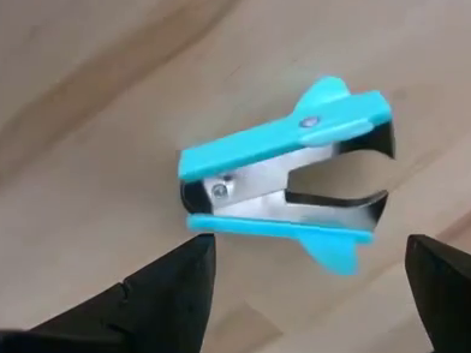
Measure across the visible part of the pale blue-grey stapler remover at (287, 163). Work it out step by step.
True span ≈ 4.2 cm
Edges: (266, 235), (311, 87)
Apparent span = sqrt((311 - 266)^2 + (235 - 87)^2) = 155 px
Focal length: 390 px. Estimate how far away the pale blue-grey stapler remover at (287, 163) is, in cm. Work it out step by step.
Distance = focal length * true span / apparent span = 390 * 4.2 / 155 = 10.6 cm
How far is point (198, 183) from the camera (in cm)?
9.8
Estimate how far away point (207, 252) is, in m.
0.093
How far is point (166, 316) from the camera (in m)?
0.068
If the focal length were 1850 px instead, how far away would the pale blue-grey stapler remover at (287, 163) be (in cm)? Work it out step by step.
Distance = focal length * true span / apparent span = 1850 * 4.2 / 155 = 50.1 cm
